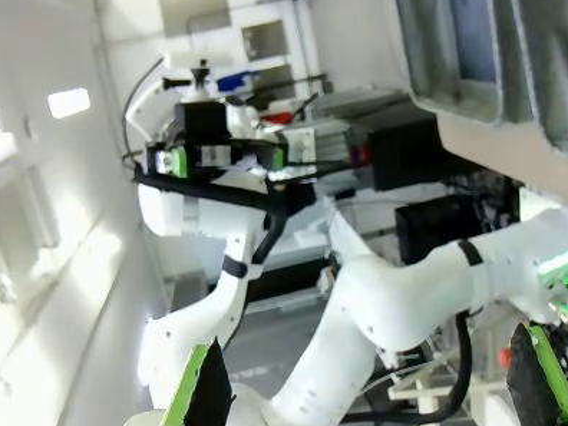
Query: How big is the depth gap between point (x=72, y=121) and point (x=3, y=266) (m)? Number only.
Result: 1.8
Query: Quick one: point (x=382, y=271) nearer the lens than point (x=49, y=423)? Answer yes or no.
Result: yes
Query: distance camera point (x=565, y=227)
Answer in m. Number only.
Result: 0.8
